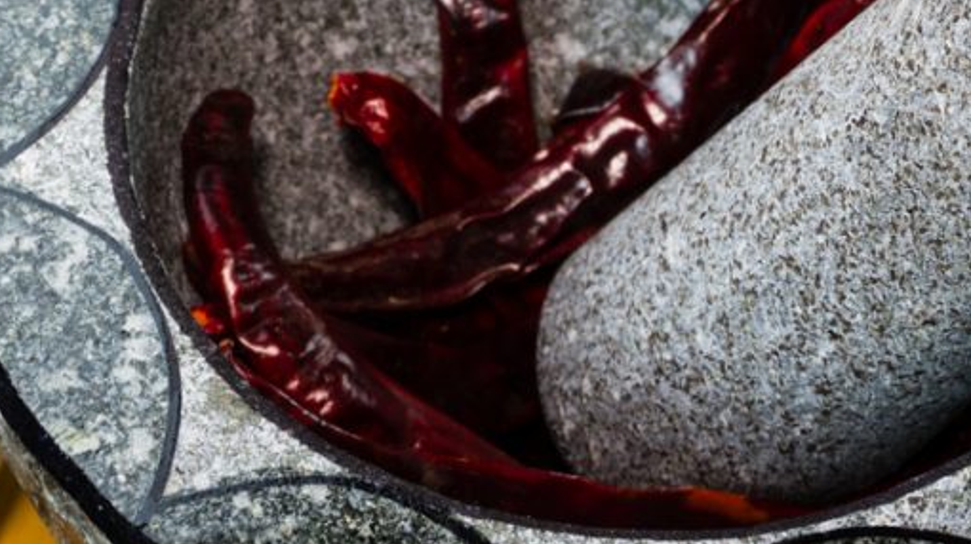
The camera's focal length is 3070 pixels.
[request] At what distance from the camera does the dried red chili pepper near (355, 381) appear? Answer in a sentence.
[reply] The depth is 425mm.
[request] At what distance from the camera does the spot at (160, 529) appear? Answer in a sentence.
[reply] The depth is 376mm.
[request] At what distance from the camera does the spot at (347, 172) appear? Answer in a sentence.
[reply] The depth is 485mm.
